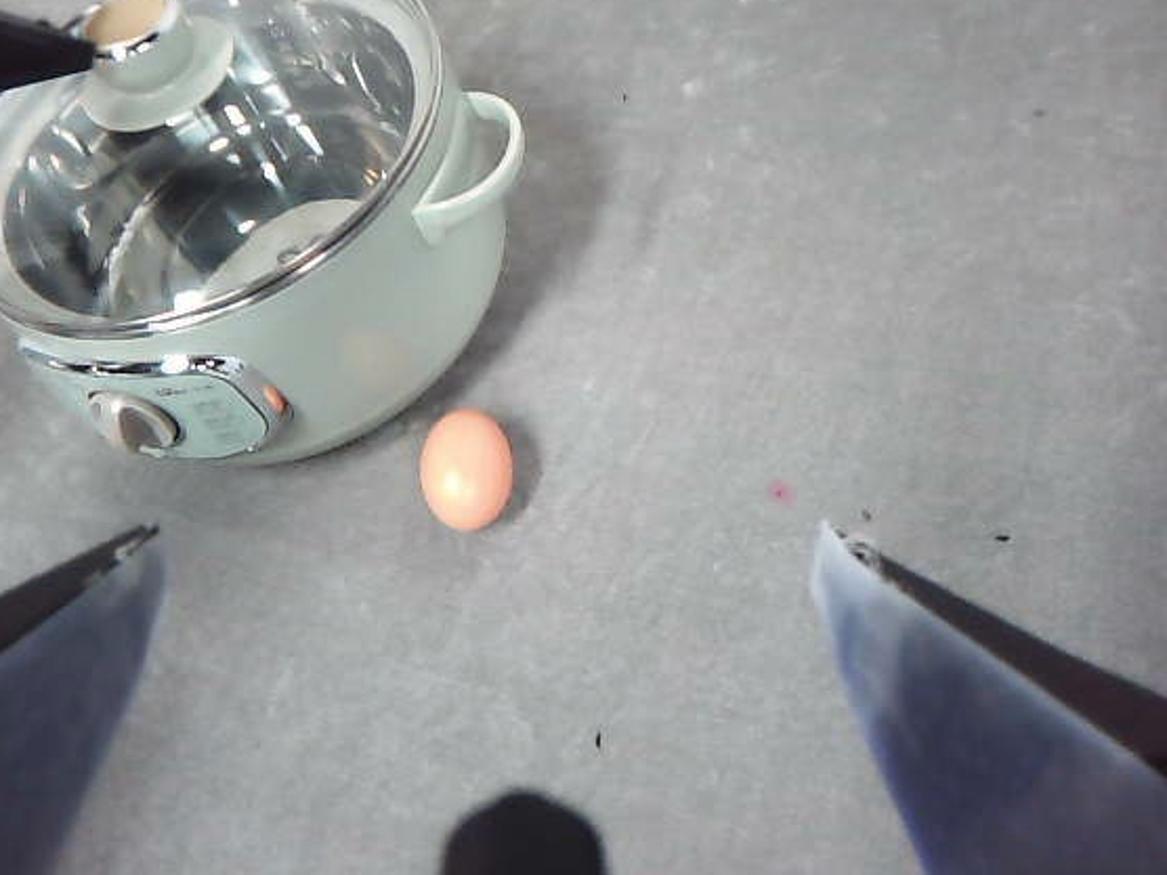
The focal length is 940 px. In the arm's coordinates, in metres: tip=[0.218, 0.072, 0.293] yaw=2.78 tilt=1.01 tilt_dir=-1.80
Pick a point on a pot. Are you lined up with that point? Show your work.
Pot: pixel (276, 319)
Where the gripper would land if it went straight down: (653, 864)
Error right in the image ~ -0.129 m
Error up in the image ~ 0.182 m
Image right, in the arm's axes = (cos(yaw), sin(yaw)) = (cos(2.78), sin(2.78)) = (-0.935, 0.354)
Image up, in the arm's axes = (-sin(yaw), cos(yaw)) = (-0.354, -0.935)
Move = error right * image right + error up * image up = -0.129 * (-0.935, 0.354) + 0.182 * (-0.354, -0.935) = (0.056, -0.216) m
Target = tip + move = (0.218, 0.072) + (0.056, -0.216) = (0.274, -0.144) m
Length of the move = sqrt(0.056**2 + (-0.216)**2) = 0.223 m
Lined up (within 0.02 m)? 0.223 >= 0.02, so no
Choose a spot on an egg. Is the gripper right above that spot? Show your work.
Egg: pixel (467, 466)
Where the gripper would land if it went straight down: (653, 864)
Error right in the image ~ -0.067 m
Error up in the image ~ 0.153 m
Image right, in the arm's axes = (cos(yaw), sin(yaw)) = (cos(2.78), sin(2.78)) = (-0.935, 0.354)
Image up, in the arm's axes = (-sin(yaw), cos(yaw)) = (-0.354, -0.935)
Move = error right * image right + error up * image up = -0.067 * (-0.935, 0.354) + 0.153 * (-0.354, -0.935) = (0.008, -0.167) m
Target = tip + move = (0.218, 0.072) + (0.008, -0.167) = (0.226, -0.095) m
Length of the move = sqrt(0.008**2 + (-0.167)**2) = 0.167 m
Lined up (within 0.02 m)? 0.167 >= 0.02, so no
